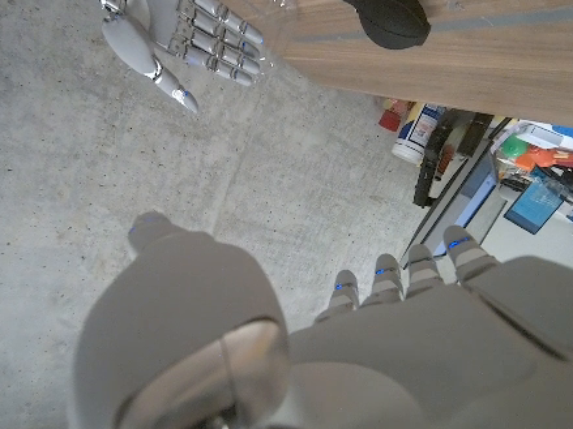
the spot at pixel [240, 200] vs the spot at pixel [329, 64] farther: the spot at pixel [240, 200]
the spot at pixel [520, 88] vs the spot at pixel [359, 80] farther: the spot at pixel [359, 80]
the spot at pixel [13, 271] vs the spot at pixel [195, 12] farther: the spot at pixel [13, 271]
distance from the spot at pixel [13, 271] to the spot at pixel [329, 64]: 965 millimetres
